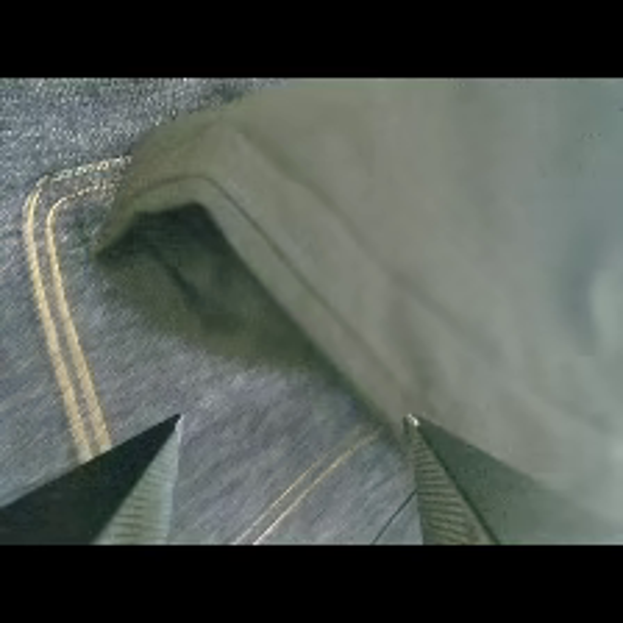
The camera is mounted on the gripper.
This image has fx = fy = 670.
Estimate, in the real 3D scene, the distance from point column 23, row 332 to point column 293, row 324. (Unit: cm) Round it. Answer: 9
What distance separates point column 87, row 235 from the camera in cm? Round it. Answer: 19
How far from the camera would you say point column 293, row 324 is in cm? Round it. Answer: 23
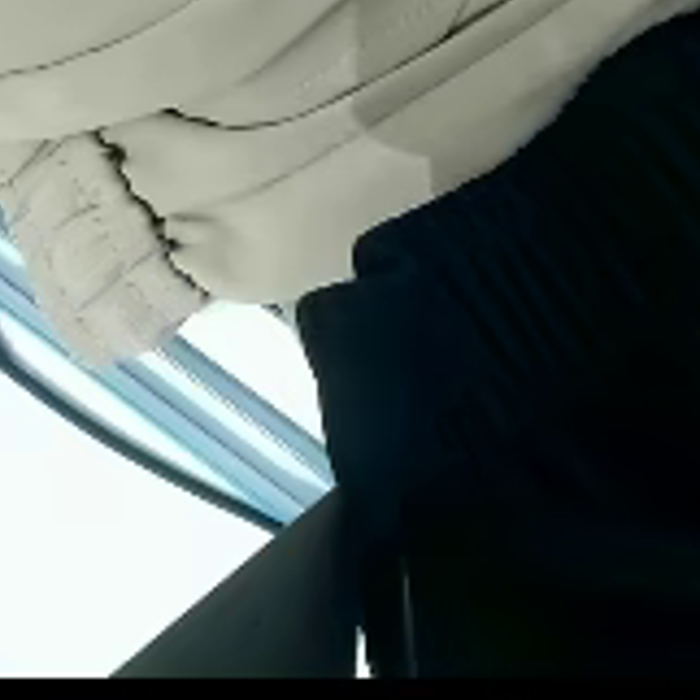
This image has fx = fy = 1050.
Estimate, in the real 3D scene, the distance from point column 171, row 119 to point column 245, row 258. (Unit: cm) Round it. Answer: 4
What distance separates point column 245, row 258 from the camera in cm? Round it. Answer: 24
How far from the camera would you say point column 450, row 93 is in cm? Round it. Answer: 20
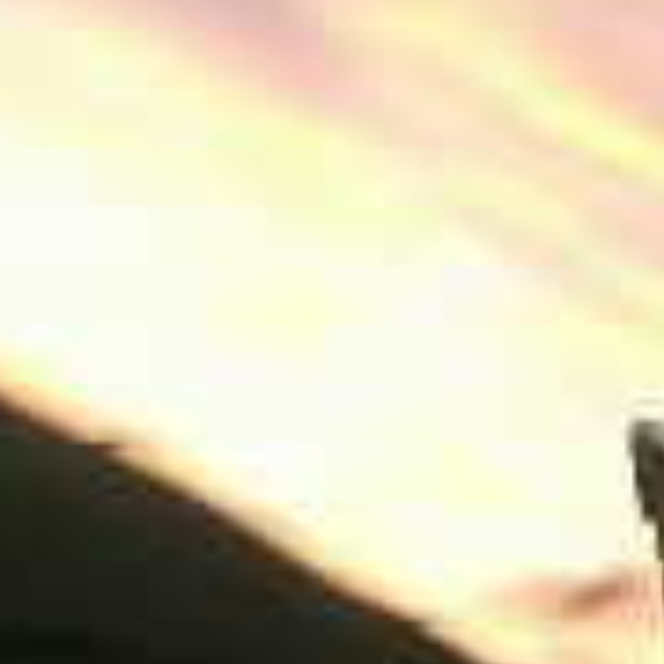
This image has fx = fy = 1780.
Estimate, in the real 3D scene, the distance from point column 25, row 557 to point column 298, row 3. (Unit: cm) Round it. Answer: 17
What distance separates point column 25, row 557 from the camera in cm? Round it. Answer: 39
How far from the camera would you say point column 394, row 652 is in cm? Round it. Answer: 41
